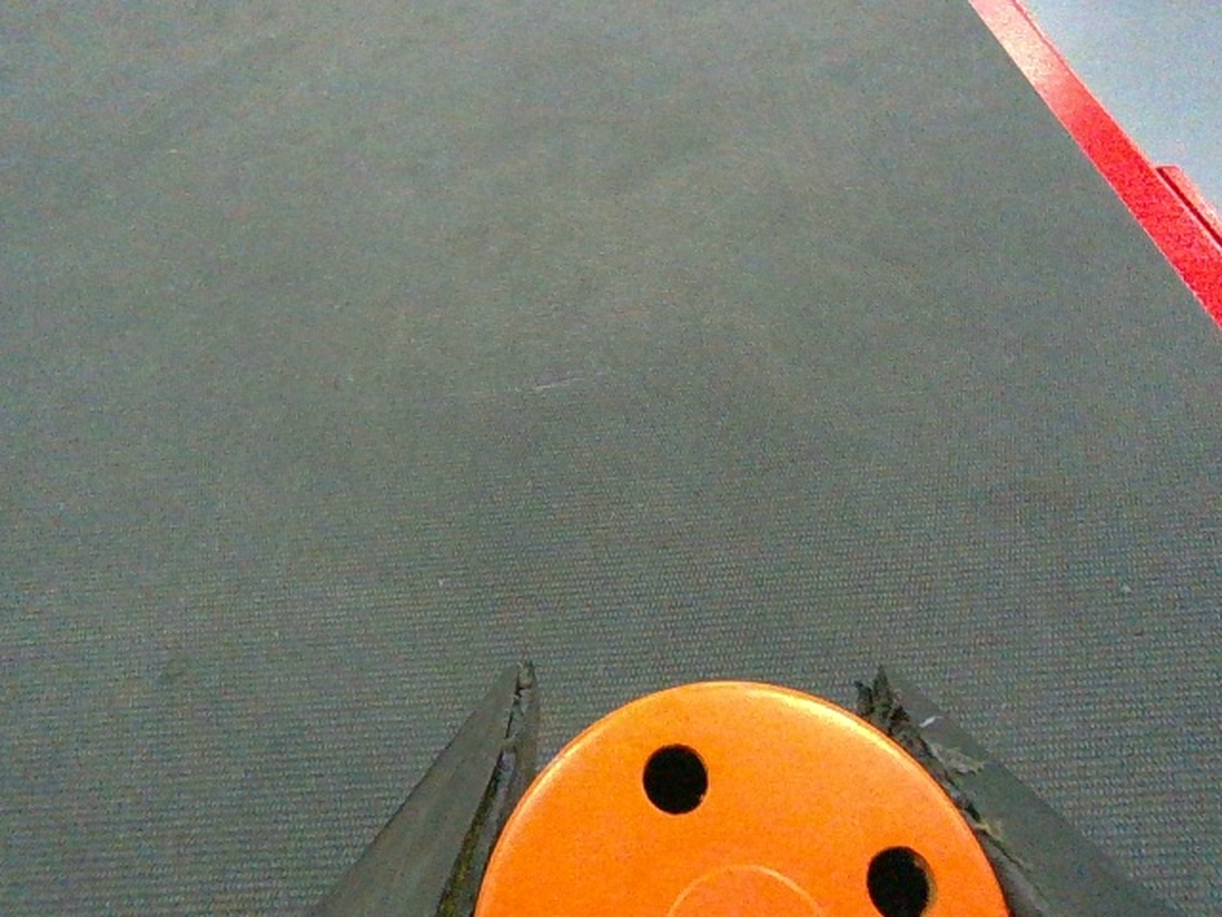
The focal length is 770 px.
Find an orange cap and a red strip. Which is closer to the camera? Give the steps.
Orange cap: pixel (718, 797), depth ≈ 6.8 cm
Red strip: pixel (1165, 201), depth ≈ 34.7 cm
Compare the depths: 6.8 < 34.7
Answer: orange cap
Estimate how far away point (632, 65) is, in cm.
48.6
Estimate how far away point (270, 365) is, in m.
0.342
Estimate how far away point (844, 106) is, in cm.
42.8
